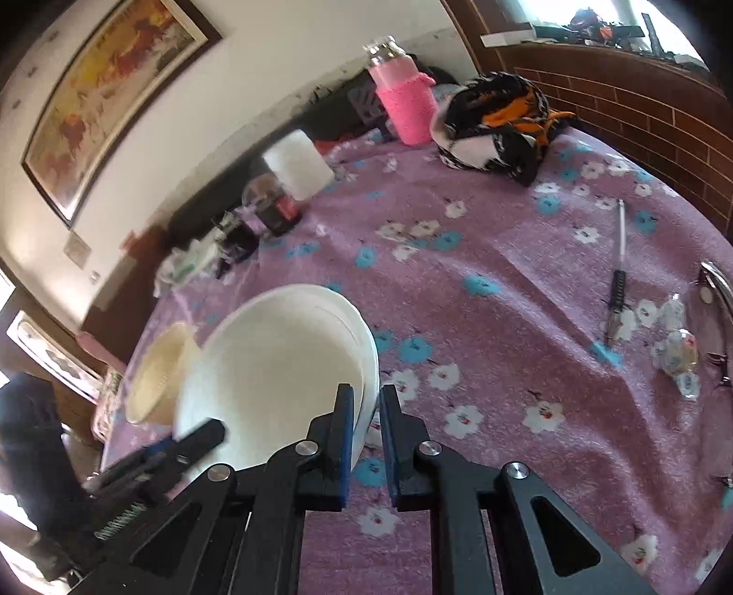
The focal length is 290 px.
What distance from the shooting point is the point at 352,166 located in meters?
0.459

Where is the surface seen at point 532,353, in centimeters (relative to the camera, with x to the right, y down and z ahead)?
(9.2, 3.0, 13.7)

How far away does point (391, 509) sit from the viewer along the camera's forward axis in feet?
0.390

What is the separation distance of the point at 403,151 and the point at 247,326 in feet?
1.130

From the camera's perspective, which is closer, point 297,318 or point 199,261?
point 297,318

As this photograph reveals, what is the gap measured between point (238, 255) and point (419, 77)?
1.292ft

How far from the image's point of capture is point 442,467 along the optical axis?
0.220ft

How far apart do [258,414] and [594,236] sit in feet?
0.912

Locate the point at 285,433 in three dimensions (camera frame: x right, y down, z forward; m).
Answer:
(-0.052, 0.086, 0.162)

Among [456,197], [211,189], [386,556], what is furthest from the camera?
[211,189]

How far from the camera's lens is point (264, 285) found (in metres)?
0.332

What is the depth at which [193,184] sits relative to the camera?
149.2 cm

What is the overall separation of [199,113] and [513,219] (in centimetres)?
181.3

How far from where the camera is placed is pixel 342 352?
0.165 meters

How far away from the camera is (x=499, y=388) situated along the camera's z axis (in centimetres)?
13.6

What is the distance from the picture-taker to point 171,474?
0.102 meters

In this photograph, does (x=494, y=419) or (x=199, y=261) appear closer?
(x=494, y=419)

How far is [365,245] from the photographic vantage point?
0.902 feet

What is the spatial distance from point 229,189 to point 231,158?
10.02 inches

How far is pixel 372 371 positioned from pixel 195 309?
419 mm

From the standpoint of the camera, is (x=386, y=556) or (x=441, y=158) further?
(x=441, y=158)

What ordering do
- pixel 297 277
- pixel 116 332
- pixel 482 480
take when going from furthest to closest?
1. pixel 116 332
2. pixel 297 277
3. pixel 482 480

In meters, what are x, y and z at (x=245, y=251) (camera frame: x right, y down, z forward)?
(-0.192, -0.076, 0.426)
